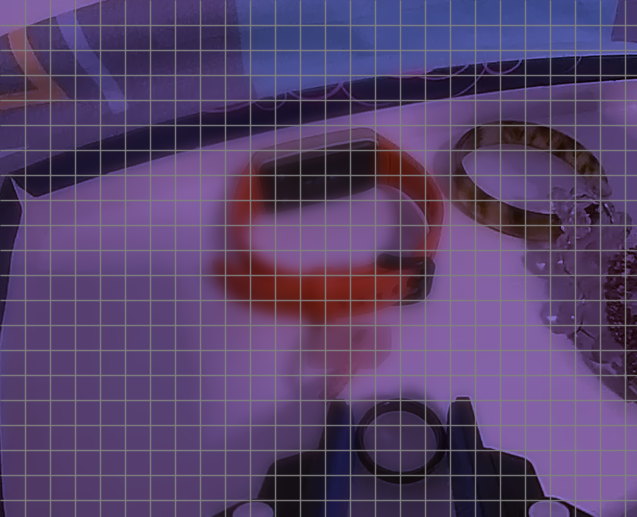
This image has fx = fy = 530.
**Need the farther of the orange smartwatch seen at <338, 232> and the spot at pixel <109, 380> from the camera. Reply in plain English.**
the orange smartwatch seen at <338, 232>

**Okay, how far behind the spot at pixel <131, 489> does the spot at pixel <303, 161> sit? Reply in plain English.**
Roughly 4.7 cm farther from the camera.

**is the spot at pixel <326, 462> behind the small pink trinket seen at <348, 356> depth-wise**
no

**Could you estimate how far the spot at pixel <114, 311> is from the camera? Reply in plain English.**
Depth: 15.8 cm.

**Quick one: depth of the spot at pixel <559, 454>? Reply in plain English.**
11.9 cm from the camera.

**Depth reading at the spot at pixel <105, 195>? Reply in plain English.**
About 18.2 cm.

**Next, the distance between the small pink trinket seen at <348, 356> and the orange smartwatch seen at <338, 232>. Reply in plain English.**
I'd say 4.9 cm.

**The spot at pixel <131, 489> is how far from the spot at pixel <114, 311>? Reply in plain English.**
Somewhere around 5.9 cm.

